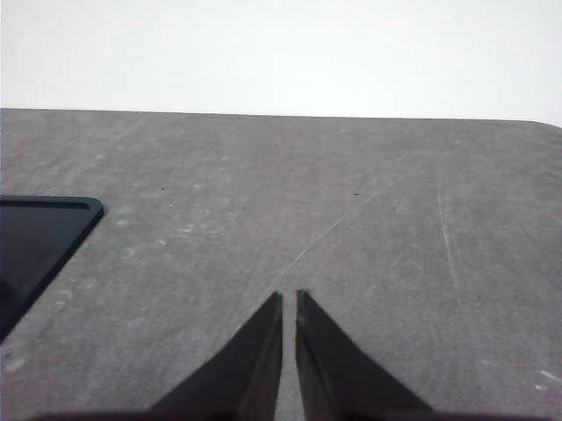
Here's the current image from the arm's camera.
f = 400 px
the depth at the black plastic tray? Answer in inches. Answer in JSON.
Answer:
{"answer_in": 14.6}
